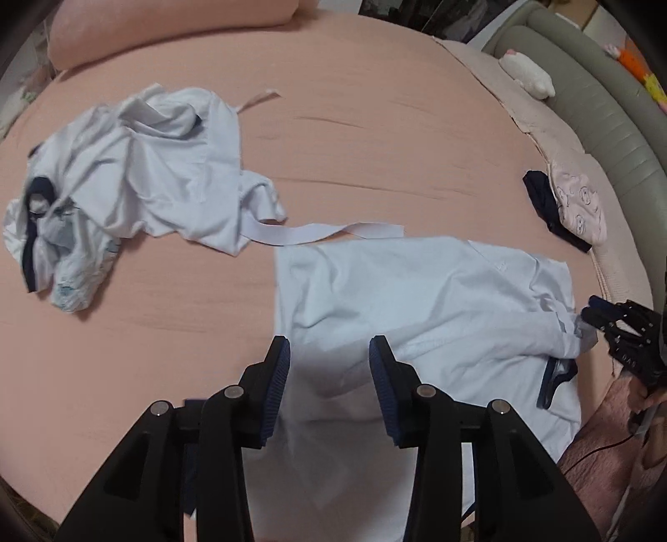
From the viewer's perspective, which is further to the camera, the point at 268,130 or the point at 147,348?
the point at 268,130

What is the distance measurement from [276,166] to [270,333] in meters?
0.169

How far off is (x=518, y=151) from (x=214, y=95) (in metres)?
0.607

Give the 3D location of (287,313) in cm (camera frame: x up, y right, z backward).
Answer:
(-2.6, -3.1, -19.0)

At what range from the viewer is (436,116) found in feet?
1.190

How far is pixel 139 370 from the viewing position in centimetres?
15.9

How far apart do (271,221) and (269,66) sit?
0.339m

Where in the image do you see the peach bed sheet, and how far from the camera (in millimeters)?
(375, 146), 291 millimeters

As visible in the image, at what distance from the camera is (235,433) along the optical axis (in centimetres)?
6.4

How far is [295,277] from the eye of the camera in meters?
0.201

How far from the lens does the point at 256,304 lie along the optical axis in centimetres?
19.9

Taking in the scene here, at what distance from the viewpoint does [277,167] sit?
249 millimetres

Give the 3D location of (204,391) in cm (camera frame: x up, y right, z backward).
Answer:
(-8.6, -9.5, -16.7)

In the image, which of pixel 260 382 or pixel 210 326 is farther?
pixel 210 326

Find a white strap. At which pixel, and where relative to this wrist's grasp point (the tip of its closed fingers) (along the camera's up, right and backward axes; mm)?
(325, 232), offset (77, -2, -100)

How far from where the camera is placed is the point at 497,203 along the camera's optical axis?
312 mm

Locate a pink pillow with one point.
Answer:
(166, 29)

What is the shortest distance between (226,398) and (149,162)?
0.233 m

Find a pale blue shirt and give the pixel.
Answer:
[417, 300]

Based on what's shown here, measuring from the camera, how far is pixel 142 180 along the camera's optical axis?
17.9cm

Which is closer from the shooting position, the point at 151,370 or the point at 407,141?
the point at 151,370
